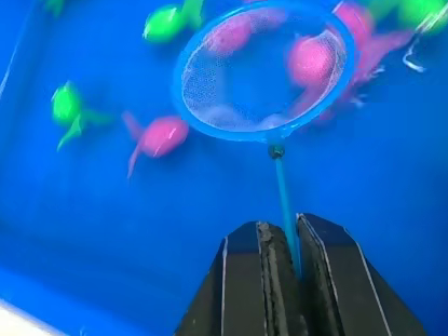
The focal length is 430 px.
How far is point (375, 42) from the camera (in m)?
0.167
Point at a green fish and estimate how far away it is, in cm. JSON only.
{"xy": [167, 21], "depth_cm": 20.6}
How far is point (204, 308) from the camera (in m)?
0.066
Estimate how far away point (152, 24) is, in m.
0.210
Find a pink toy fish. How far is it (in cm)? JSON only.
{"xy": [167, 132], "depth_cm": 18.9}
